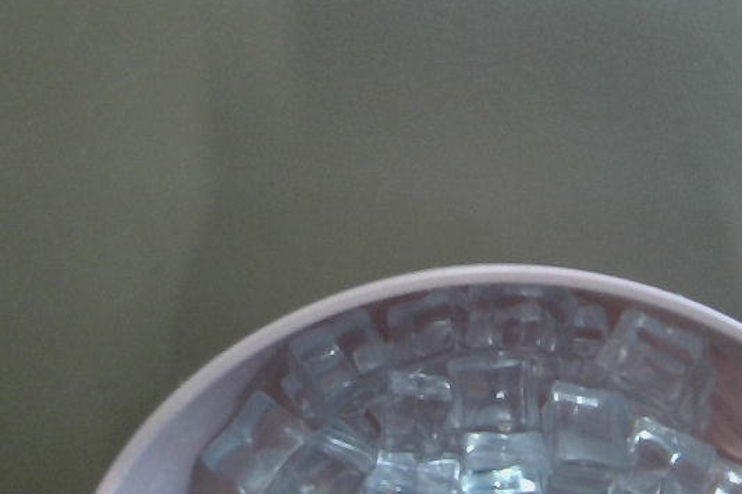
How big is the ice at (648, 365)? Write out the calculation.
Real size ~ 3.1 cm
Endpoints: (602, 347), (709, 390)
Size in pixels = sqrt((709 - 602)**2 + (390 - 347)**2) = 115 px
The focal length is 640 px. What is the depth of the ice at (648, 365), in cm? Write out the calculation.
Depth = focal length * real size / size in pixels = 640 * 3.1 / 115 = 17.3 cm
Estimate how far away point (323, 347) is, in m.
0.18
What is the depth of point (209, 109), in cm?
22.6
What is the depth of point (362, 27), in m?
0.22
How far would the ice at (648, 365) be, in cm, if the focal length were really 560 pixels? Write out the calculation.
Depth = focal length * real size / size in pixels = 560 * 3.1 / 115 = 15.1 cm
